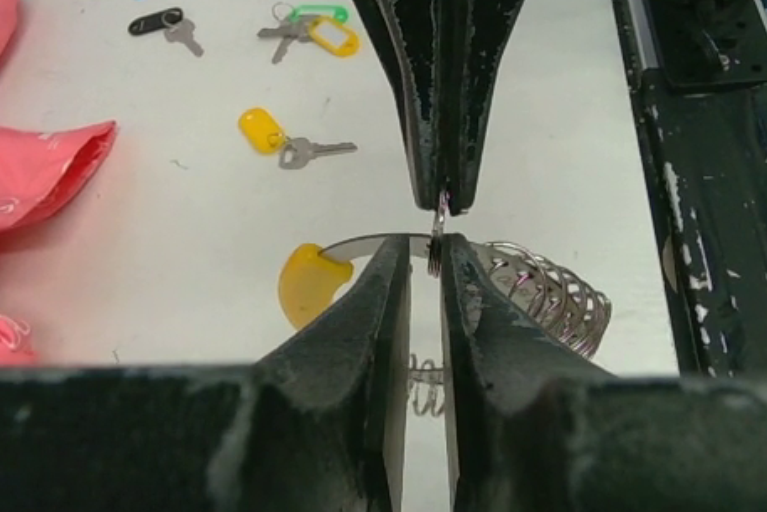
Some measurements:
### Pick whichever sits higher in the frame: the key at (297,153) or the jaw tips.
the key at (297,153)

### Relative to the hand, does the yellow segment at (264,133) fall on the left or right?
left

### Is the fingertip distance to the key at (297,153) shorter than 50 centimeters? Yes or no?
yes

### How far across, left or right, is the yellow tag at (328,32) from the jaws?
7.6 centimeters to the left

